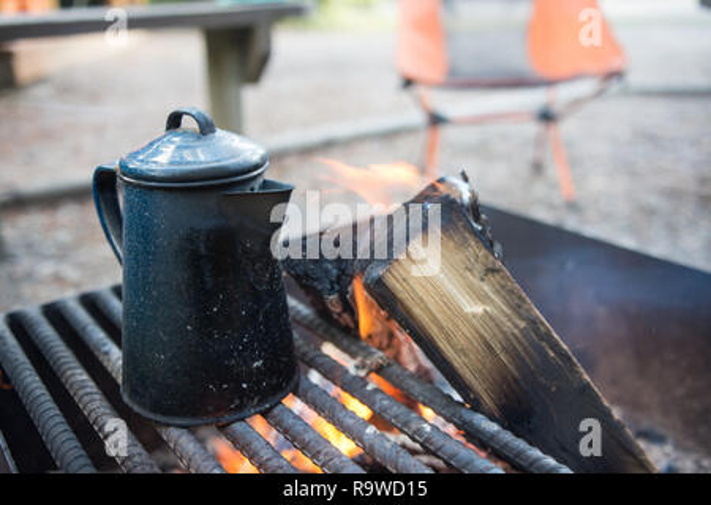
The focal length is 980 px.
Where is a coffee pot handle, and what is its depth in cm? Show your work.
Position in the image: (109, 207)
Edge pixels: (101, 166), (119, 262)
Apparent size = √((119 - 101)² + (262 - 166)²) = 98 px
Real size ≈ 7.1 cm
Distance from the camera = focal length · real size / apparent size = 980 · 7.1 / 98 = 71.0 cm
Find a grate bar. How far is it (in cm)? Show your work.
Position in the image: (432, 398)
Edge pixels: (289, 306), (568, 471)
Apparent size = √((568 - 289)² + (471 - 306)²) = 324 px
Real size ≈ 23.0 cm
Distance from the camera = focal length · real size / apparent size = 980 · 23.0 / 324 = 69.6 cm
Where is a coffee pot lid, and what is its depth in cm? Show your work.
Position in the image: (193, 155)
Edge pixels: (119, 161), (266, 152)
Apparent size = √((266 - 119)² + (161 - 152)²) = 147 px
Real size ≈ 9.6 cm
Distance from the camera = focal length · real size / apparent size = 980 · 9.6 / 147 = 64.0 cm
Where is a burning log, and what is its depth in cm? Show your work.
Position in the image: (466, 324)
Edge pixels: (353, 226), (653, 469)
Apparent size = √((653 - 353)² + (469 - 226)²) = 386 px
Real size ≈ 27.5 cm
Distance from the camera = focal length · real size / apparent size = 980 · 27.5 / 386 = 69.8 cm
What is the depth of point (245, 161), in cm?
63.8
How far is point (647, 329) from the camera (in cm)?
91.9
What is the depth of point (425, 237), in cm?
67.1
